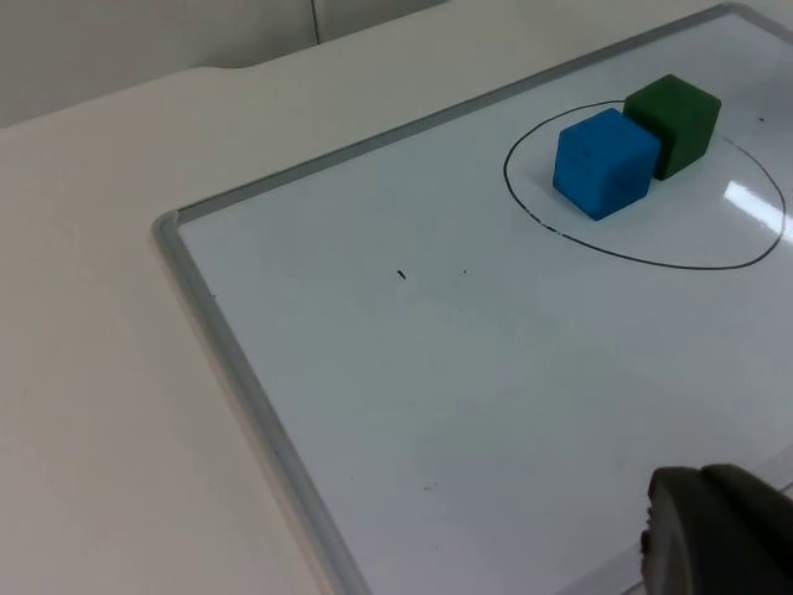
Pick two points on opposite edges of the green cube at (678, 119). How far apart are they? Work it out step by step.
Actual span ~ 6.6 cm
Opposite edges: (658, 79), (698, 158)
Span in the image = sqrt((698 - 658)**2 + (158 - 79)**2) = 89 px
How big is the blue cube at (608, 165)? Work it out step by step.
Actual span ~ 7.7 cm
Opposite edges: (565, 129), (644, 195)
Span in the image = sqrt((644 - 565)**2 + (195 - 129)**2) = 103 px
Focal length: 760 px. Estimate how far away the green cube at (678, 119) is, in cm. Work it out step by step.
Depth = focal length * actual span / span in the image = 760 * 6.6 / 89 = 56.4 cm
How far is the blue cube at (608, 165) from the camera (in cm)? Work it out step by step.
Depth = focal length * actual span / span in the image = 760 * 7.7 / 103 = 56.8 cm
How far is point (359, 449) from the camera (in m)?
0.44
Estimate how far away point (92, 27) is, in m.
0.66
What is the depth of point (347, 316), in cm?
50.5
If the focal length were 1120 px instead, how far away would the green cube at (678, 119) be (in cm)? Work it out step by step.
Depth = focal length * actual span / span in the image = 1120 * 6.6 / 89 = 83.1 cm
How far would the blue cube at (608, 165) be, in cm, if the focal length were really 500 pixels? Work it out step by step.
Depth = focal length * actual span / span in the image = 500 * 7.7 / 103 = 37.4 cm
